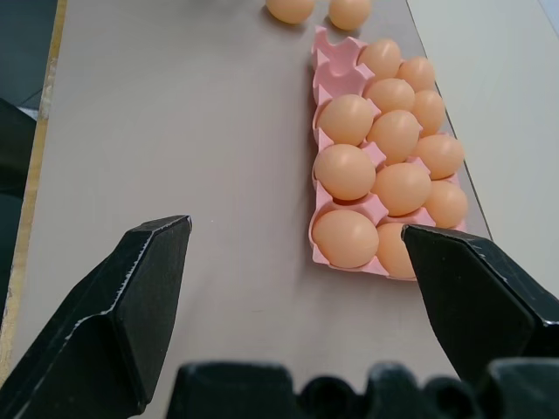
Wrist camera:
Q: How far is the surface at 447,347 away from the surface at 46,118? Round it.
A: Approx. 25 cm.
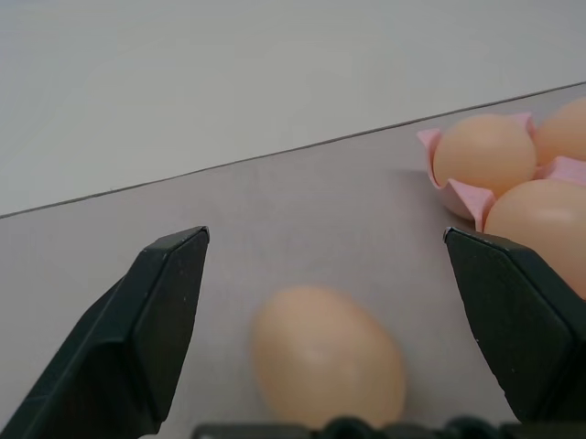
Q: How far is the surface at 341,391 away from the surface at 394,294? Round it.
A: Approx. 6 cm.
